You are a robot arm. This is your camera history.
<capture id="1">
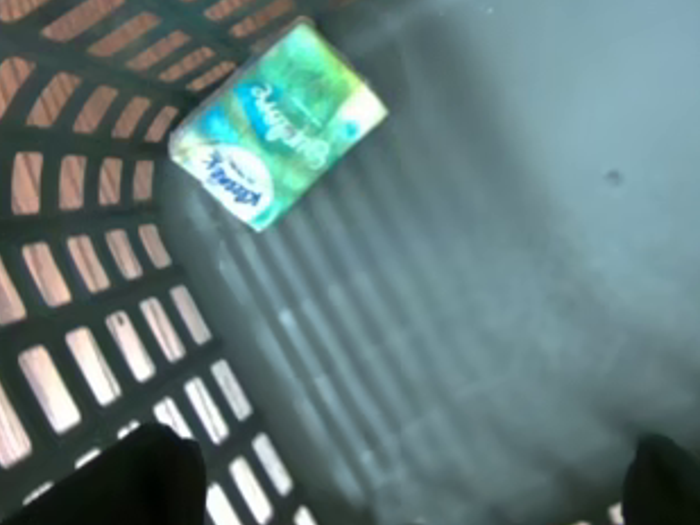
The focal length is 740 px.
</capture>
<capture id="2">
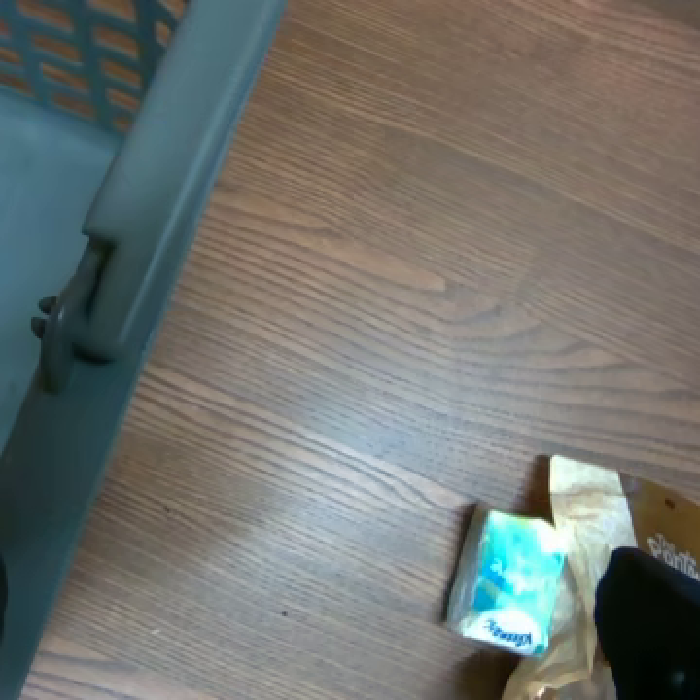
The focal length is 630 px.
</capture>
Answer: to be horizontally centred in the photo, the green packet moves left.
